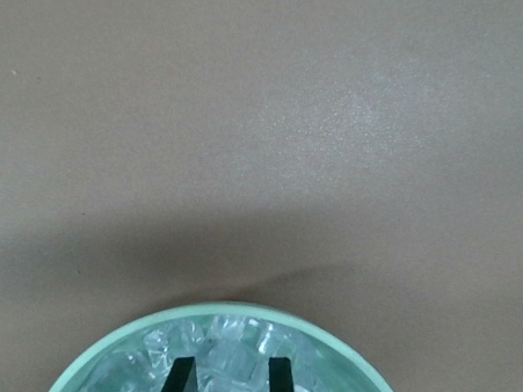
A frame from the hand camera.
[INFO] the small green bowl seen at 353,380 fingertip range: 4.7 centimeters.
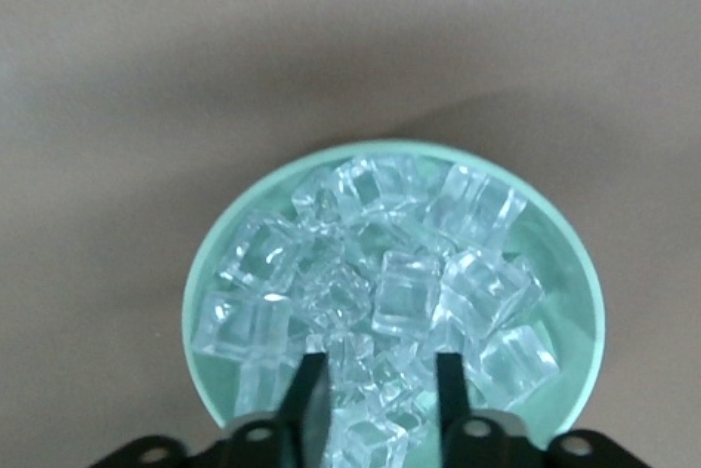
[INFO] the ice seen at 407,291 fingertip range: 3.9 centimeters.
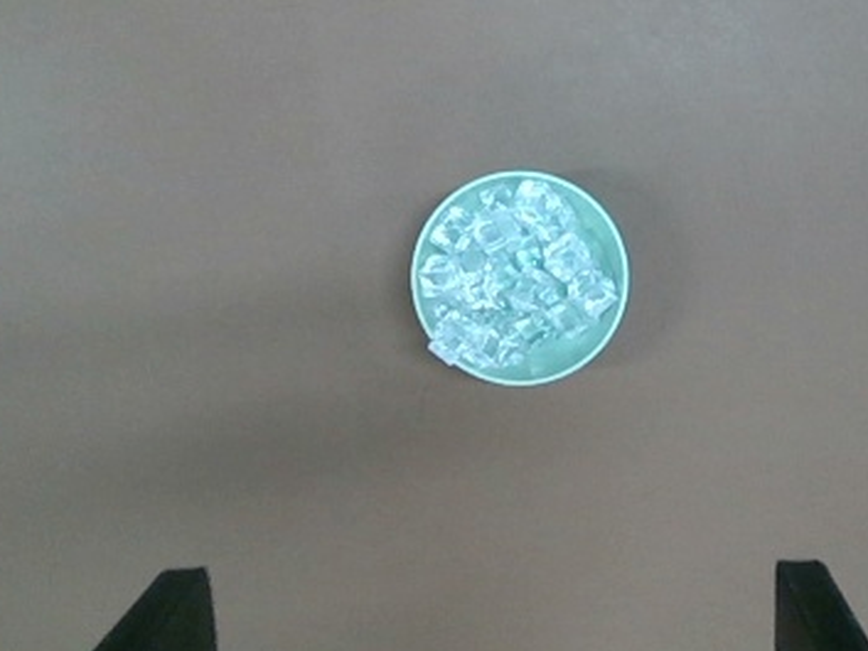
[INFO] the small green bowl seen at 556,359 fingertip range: 43.7 centimeters.
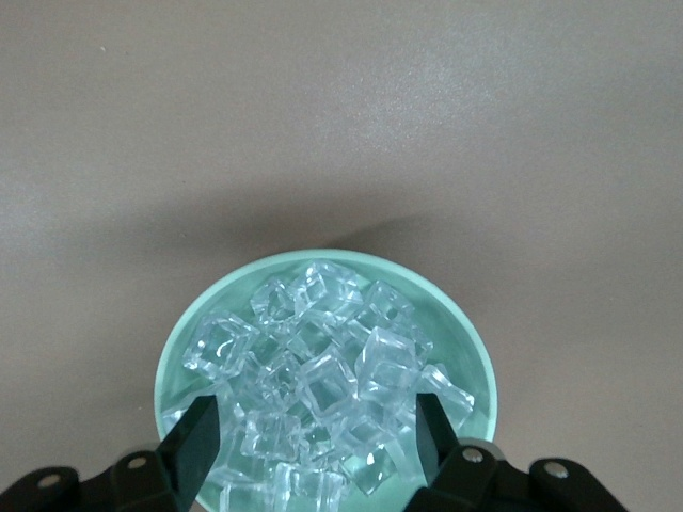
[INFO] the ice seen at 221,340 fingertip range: 4.9 centimeters.
